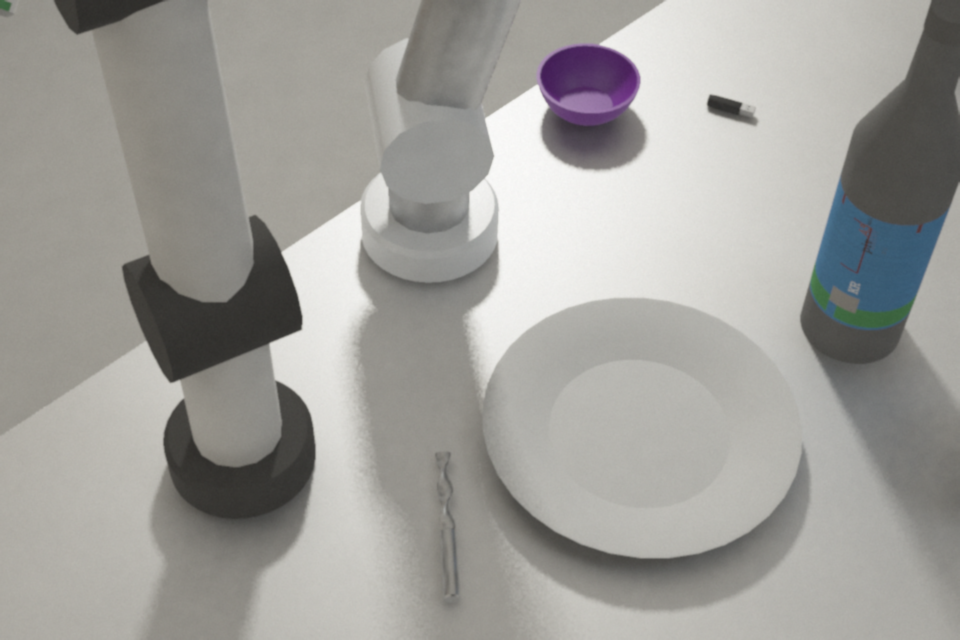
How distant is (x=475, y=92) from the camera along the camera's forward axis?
1.027 m

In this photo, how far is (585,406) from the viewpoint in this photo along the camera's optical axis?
106.1 cm

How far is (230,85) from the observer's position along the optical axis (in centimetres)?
231.6

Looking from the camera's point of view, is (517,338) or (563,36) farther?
(563,36)

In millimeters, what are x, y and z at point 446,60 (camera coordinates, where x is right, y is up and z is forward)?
(-23, 176, 998)

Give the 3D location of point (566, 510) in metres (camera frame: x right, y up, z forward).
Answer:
(0.058, -0.128, 0.994)

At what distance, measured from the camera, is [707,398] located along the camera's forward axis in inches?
42.01

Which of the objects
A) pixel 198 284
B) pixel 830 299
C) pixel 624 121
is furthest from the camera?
pixel 624 121

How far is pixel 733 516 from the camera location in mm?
991

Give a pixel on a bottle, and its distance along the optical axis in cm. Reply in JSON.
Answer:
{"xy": [889, 204], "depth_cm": 96.8}

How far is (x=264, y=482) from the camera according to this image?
978 mm

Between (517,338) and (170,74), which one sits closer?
(170,74)

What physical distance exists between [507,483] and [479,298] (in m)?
0.183

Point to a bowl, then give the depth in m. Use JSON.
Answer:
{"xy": [588, 83], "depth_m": 1.279}

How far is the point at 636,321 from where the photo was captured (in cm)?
109.9

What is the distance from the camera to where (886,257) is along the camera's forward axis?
100.4cm

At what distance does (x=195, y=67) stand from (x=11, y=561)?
1.325 ft

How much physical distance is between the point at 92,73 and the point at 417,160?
56.39 inches

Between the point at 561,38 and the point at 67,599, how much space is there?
162.8 centimetres
